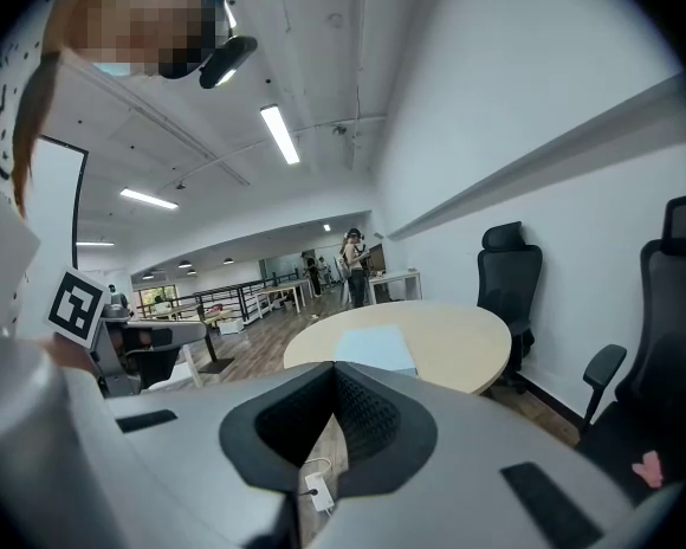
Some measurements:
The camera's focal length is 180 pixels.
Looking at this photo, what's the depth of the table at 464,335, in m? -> Approx. 0.602 m
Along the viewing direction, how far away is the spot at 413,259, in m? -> Approx. 2.880 m
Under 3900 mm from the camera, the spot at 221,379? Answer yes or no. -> Yes
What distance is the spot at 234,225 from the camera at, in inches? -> Approx. 151.0 in
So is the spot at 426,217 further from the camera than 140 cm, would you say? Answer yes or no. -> Yes
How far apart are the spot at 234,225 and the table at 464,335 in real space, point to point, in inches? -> Approx. 184.8 in
